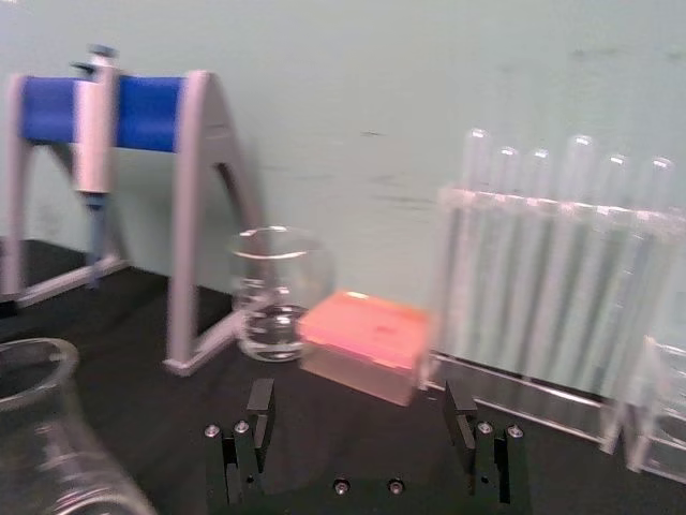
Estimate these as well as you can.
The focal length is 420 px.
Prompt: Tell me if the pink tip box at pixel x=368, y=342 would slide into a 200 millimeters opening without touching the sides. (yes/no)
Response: yes

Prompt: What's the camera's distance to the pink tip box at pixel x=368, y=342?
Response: 373 millimeters

